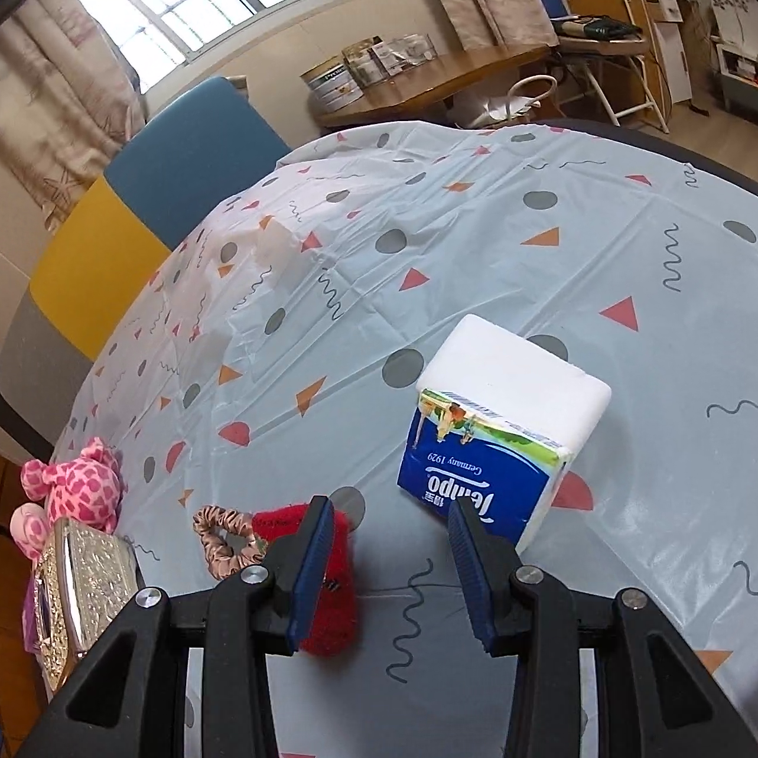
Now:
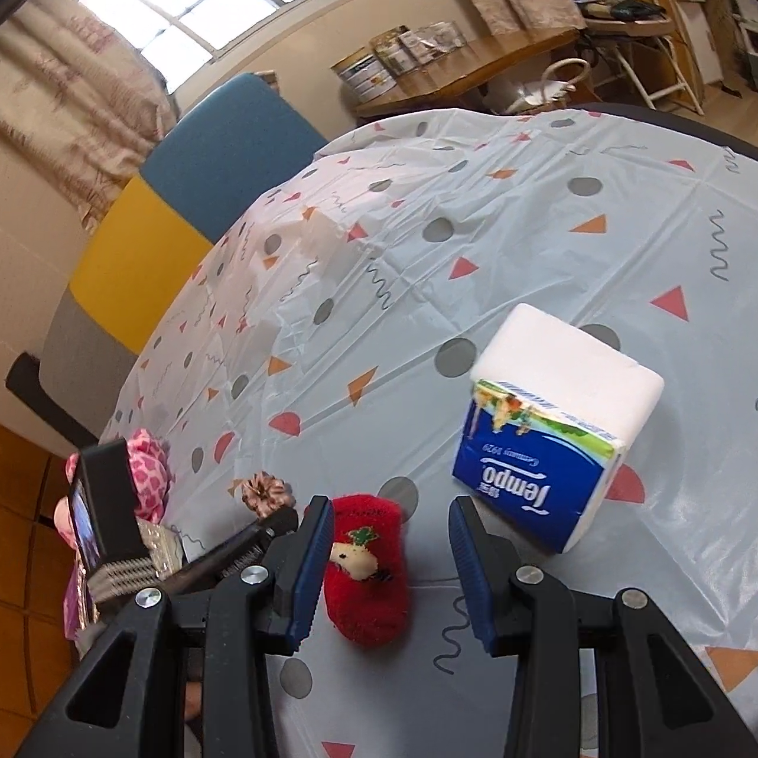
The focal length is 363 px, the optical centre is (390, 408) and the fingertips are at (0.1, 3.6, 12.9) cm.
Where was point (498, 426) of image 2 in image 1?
[441, 435]
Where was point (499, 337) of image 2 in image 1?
[446, 347]
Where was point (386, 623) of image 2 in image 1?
[337, 632]
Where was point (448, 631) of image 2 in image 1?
[399, 640]
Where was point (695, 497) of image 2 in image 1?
[646, 503]
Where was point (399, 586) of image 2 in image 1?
[347, 595]
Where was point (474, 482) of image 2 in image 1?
[419, 492]
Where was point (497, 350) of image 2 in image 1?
[443, 360]
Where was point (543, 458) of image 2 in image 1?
[487, 467]
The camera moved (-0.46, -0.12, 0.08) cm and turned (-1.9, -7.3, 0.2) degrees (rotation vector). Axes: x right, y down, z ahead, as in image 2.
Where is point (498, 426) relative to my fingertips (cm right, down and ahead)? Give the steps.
Same point in image 1: (441, 435)
Lens distortion: small
Without the rotation = (441, 435) rotated by (1.9, 7.3, -0.2) degrees = (489, 423)
Shift in x = 489 - 498 = -9 px, too small to triangulate
Depth by eye ≈ 15.6 cm
Right of the camera ≈ 4.8 cm
Down from the camera ≈ 0.8 cm
Offset = (right, down, depth) - fingertips = (4.8, 0.8, 15.6) - (0.1, 3.6, 12.9) = (4.7, -2.8, 2.7) cm
If I closed now, would that point be between the fingertips? no
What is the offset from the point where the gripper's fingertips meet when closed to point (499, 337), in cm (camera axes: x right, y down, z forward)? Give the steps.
Same point in image 1: (446, 347)
Lens distortion: small
Without the rotation = (446, 347) rotated by (1.9, 7.3, -0.2) degrees = (495, 332)
Shift in y = 332 - 337 = -5 px, too small to triangulate
Depth by eye ≈ 19.5 cm
Right of the camera ≈ 6.1 cm
Down from the camera ≈ -4.0 cm
Offset = (right, down, depth) - fingertips = (6.1, -4.0, 19.5) - (0.1, 3.6, 12.9) = (6.0, -7.6, 6.6) cm
If I closed now, would that point be between the fingertips? no
